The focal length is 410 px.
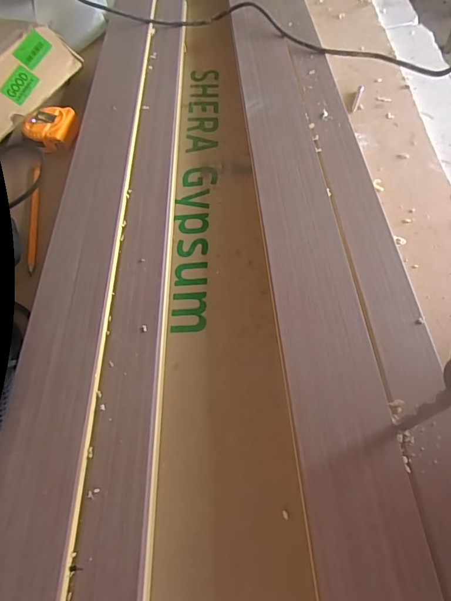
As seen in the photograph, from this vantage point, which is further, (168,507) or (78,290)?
(78,290)

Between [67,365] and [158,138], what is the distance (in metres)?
0.319

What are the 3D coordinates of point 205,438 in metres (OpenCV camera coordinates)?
(-0.016, 0.112, 0.332)

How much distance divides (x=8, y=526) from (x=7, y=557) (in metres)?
0.019

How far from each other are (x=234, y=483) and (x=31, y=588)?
0.148 m

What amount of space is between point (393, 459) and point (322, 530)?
0.216ft

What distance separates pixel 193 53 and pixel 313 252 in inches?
18.00

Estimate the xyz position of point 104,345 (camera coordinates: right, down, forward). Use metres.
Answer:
(-0.106, 0.040, 0.361)

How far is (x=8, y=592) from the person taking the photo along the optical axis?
0.264m

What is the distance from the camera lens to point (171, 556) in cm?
28.8

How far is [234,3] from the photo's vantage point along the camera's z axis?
0.641 meters

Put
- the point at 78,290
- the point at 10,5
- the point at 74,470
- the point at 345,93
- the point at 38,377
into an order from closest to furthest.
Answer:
the point at 74,470 → the point at 38,377 → the point at 78,290 → the point at 345,93 → the point at 10,5

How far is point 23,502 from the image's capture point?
0.288 meters

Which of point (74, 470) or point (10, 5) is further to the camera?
point (10, 5)

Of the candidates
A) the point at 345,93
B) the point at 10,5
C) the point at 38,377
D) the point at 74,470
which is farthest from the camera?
the point at 10,5

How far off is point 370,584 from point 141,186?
41.4 cm

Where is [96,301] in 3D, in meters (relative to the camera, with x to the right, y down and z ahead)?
(-0.121, 0.001, 0.383)

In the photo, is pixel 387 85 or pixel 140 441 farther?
pixel 387 85

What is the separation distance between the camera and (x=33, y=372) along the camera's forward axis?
0.336 m

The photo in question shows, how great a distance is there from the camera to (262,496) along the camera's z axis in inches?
12.10

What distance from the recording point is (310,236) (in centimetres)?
38.6

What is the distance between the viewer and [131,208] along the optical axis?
0.448m

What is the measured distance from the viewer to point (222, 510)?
303 millimetres
